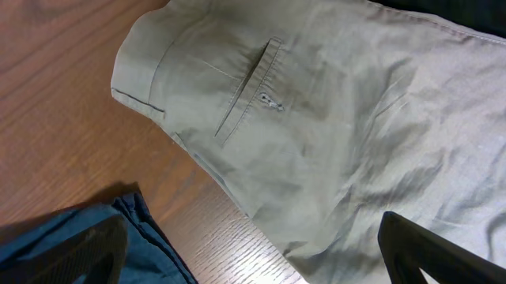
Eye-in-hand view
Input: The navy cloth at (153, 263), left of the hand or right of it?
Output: Left.
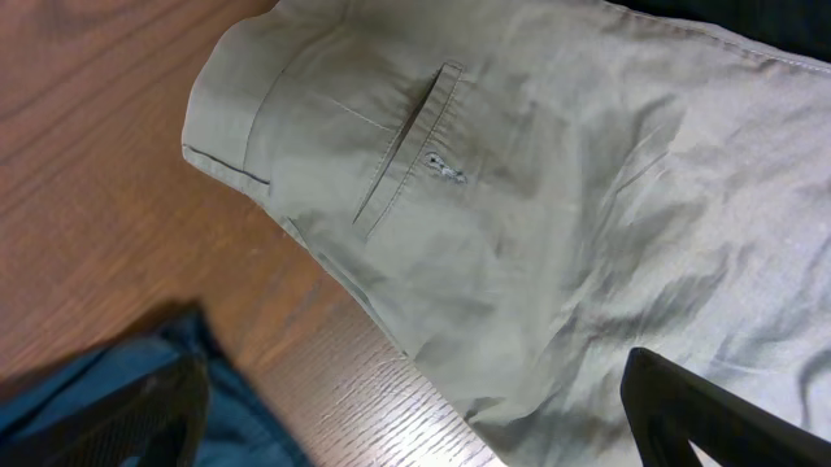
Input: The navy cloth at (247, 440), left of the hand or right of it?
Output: Left.
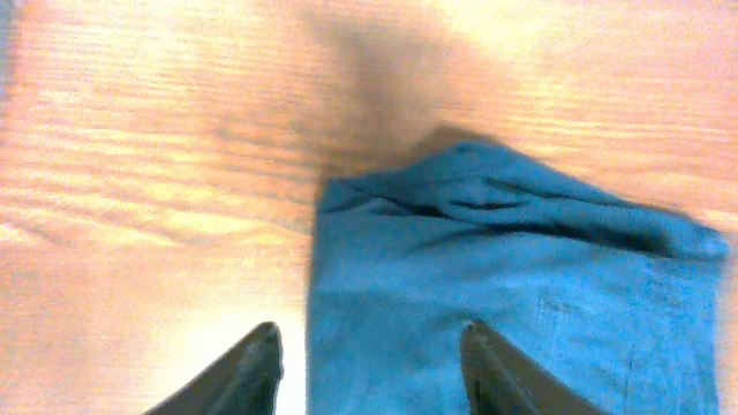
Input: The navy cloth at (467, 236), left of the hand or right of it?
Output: Right.
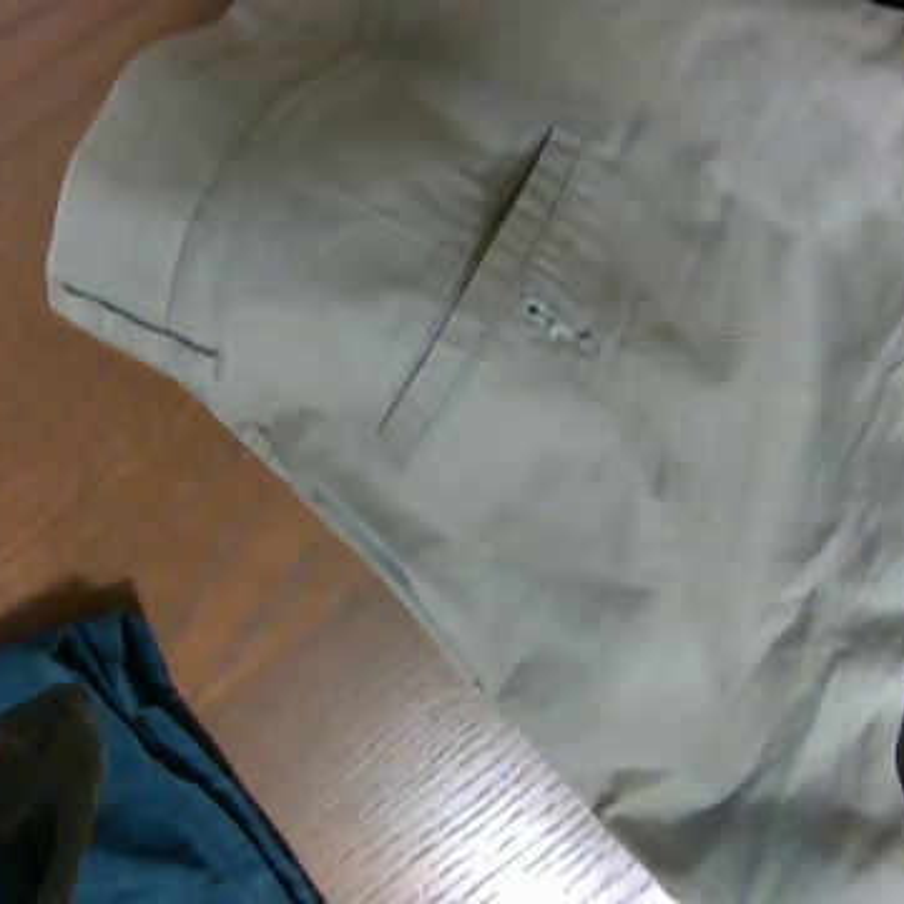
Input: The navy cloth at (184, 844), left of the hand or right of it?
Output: Left.
